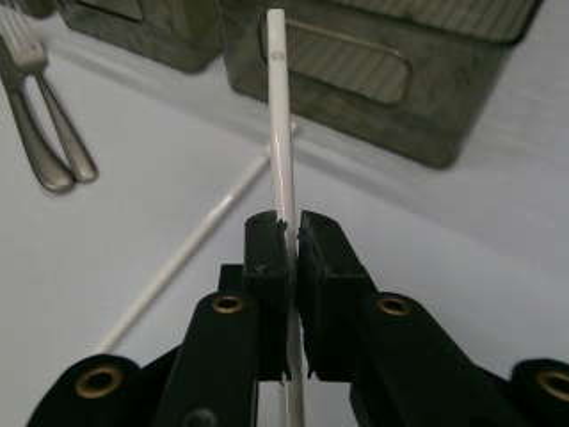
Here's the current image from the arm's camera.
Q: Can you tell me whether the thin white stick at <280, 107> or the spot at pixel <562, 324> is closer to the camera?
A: The thin white stick at <280, 107>.
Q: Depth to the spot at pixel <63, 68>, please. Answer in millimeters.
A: About 280 millimeters.
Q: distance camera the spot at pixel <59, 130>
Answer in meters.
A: About 0.241 meters.
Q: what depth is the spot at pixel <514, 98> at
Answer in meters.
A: About 0.247 meters.
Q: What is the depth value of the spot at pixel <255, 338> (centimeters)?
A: About 6.1 centimeters.
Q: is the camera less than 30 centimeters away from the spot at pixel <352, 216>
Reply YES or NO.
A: YES.
